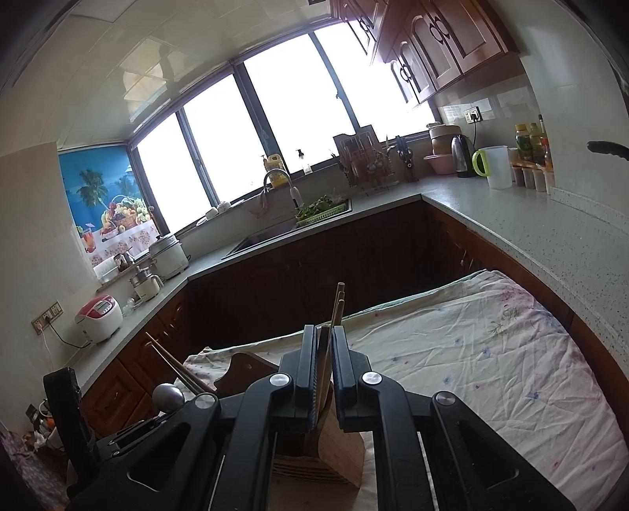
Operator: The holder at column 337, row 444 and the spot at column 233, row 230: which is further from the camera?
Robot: The spot at column 233, row 230
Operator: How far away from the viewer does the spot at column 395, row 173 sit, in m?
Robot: Approx. 1.37 meters
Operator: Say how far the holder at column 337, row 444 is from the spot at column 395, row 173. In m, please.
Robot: Approx. 1.48 meters
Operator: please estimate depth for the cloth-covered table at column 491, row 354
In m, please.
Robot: Approx. 0.27 meters
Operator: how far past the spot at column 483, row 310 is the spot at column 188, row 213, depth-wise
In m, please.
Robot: Approx. 1.65 meters
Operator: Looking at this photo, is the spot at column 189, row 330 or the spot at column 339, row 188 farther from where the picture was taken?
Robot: The spot at column 339, row 188
